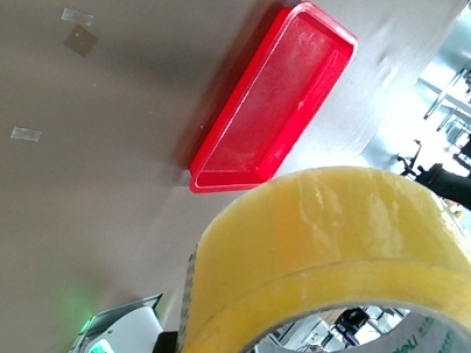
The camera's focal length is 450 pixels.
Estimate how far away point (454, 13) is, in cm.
118.0
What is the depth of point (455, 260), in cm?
11.6
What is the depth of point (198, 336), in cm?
12.3
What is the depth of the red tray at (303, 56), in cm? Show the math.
Real size ≈ 34.0 cm
Opposite edges: (216, 192), (327, 17)
Size in pixels = sqrt((327 - 216)^2 + (192 - 17)^2) = 207 px
Distance from the camera = focal length * real size / size in pixels = 450 * 34.0 / 207 = 73.9 cm
